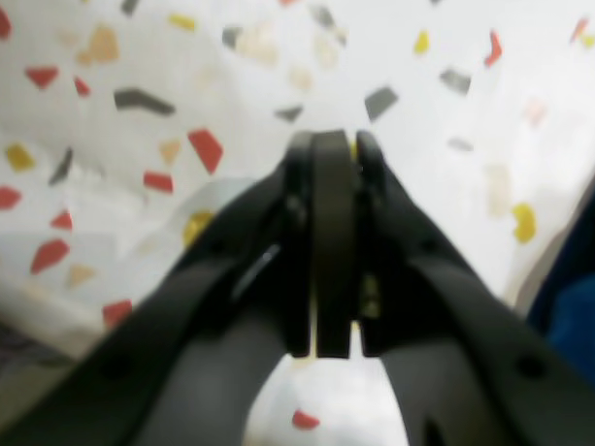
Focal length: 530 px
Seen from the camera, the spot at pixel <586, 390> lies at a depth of 6 centimeters.
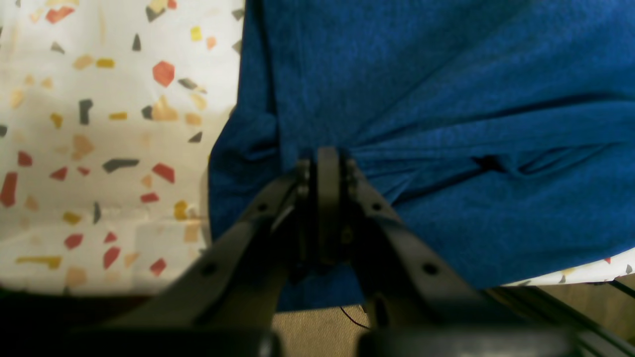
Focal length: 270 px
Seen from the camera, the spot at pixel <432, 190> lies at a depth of 18 centimeters.
